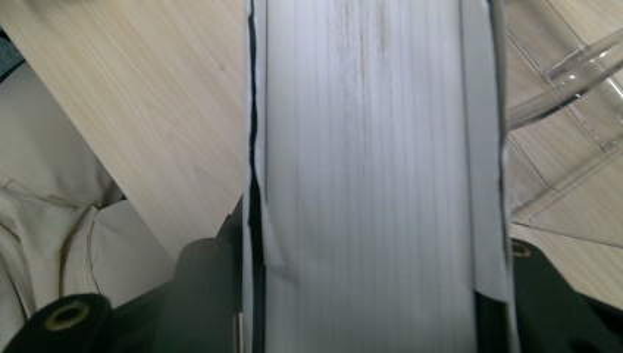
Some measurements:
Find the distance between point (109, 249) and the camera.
~38.5 cm
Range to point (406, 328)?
~6.5 cm
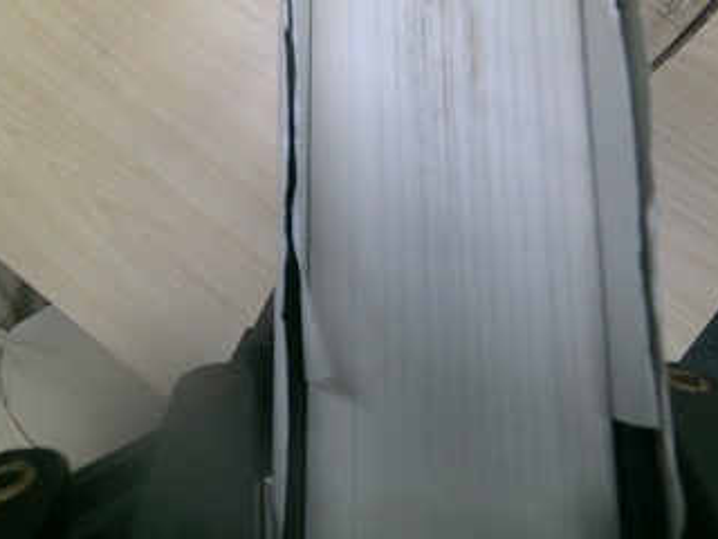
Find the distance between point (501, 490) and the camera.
~6.5 cm
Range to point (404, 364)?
~6.7 cm
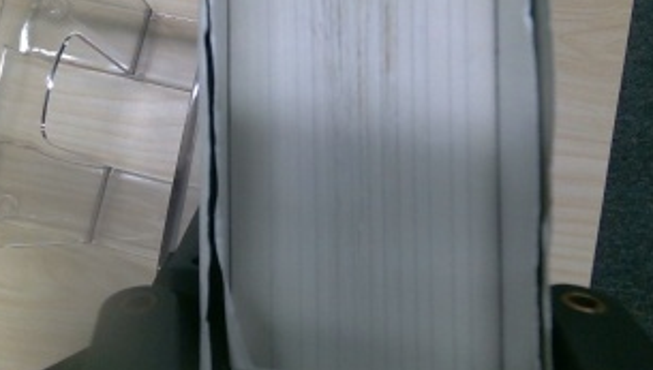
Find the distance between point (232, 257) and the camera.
~6.9 cm
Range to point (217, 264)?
~6.9 cm
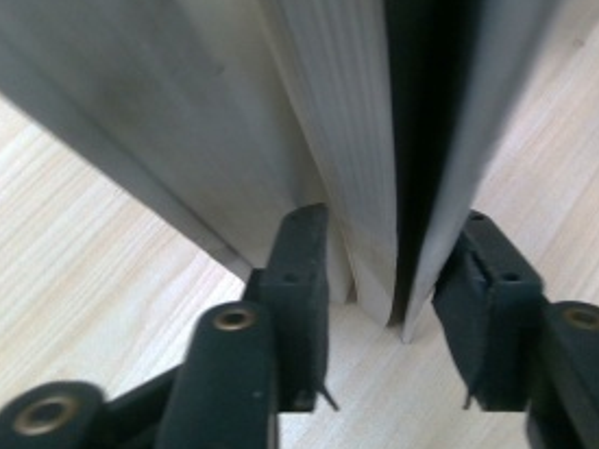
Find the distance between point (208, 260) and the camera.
~23.8 cm
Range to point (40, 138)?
~28.1 cm
